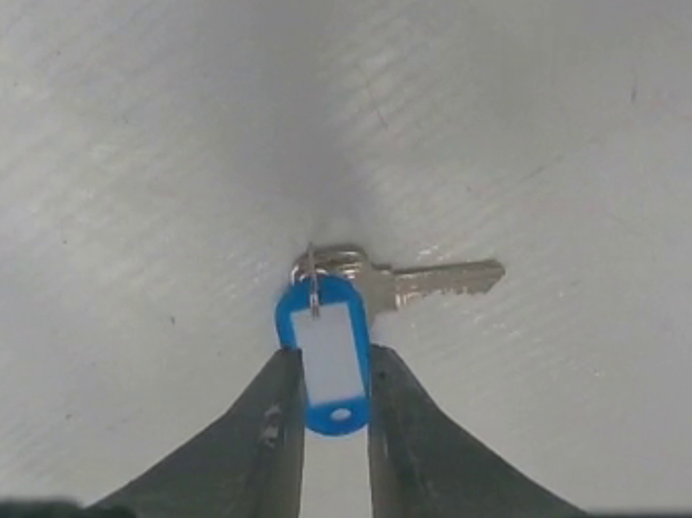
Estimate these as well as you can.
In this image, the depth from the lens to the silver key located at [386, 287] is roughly twenty centimetres.
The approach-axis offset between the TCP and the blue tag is three centimetres.
